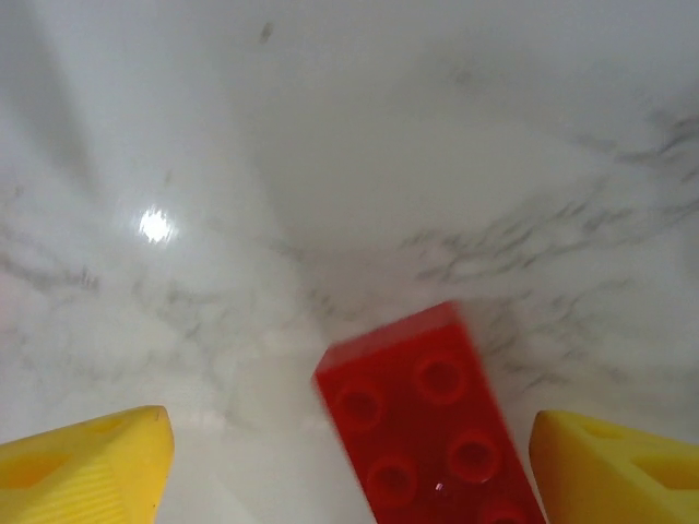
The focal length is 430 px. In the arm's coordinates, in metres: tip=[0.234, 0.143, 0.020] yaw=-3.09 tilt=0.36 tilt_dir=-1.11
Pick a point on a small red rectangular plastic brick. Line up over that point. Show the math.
Small red rectangular plastic brick: pixel (437, 425)
Spot straight below the gripper: (352, 431)
Gap right in the image ≈ 0.017 m
Gap up in the image ≈ 0.009 m
Image right, in the arm's axes = (cos(yaw), sin(yaw)) = (cos(-3.09), sin(-3.09)) = (-0.999, -0.052)
Image up, in the arm's axes = (-sin(yaw), cos(yaw)) = (0.052, -0.999)
Move = gap right · image right + gap up · image up = 0.017 · (-0.999, -0.052) + 0.009 · (0.052, -0.999) = (-0.017, -0.010) m
New position = tip + move = (0.234, 0.143) + (-0.017, -0.010) = (0.217, 0.133) m
Length of the move = √((-0.017)² + (-0.010)²) = 0.01972 m
Lined up before moving (within 0.02 m)? 0.01972 < 0.02, so yes
